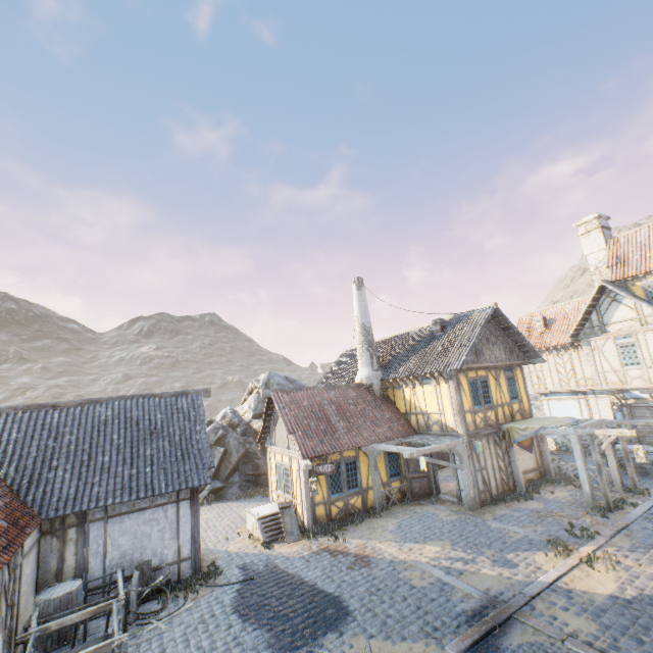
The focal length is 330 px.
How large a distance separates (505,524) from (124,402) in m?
14.6

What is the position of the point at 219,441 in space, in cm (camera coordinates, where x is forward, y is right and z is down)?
(2120, -692, 745)

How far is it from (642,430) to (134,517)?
2381 centimetres

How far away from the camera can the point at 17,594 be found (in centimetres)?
724

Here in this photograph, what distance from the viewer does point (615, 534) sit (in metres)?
10.5

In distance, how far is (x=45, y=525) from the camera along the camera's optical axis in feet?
29.9

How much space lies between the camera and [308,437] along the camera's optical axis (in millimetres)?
14203

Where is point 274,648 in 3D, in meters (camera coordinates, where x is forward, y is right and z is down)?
(7.25, -1.14, 7.15)

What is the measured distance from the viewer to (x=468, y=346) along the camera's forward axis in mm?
14773

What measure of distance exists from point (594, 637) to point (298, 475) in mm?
9726

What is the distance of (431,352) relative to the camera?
16.7m

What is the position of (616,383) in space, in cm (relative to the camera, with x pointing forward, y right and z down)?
(1816, 1614, 315)

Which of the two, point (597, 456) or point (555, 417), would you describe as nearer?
point (597, 456)

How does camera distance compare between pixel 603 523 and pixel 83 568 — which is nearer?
pixel 83 568

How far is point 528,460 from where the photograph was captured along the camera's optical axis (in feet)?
53.4

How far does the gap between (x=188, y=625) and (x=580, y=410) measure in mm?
23971

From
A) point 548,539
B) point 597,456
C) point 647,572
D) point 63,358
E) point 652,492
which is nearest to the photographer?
point 647,572

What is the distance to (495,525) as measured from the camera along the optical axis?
12062 mm

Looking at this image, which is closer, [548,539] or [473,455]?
[548,539]

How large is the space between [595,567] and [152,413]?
1442cm

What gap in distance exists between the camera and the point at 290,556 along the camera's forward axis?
1138 centimetres

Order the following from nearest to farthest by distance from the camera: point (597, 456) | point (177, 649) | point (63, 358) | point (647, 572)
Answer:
point (177, 649)
point (647, 572)
point (597, 456)
point (63, 358)

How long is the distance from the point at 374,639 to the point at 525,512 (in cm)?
892
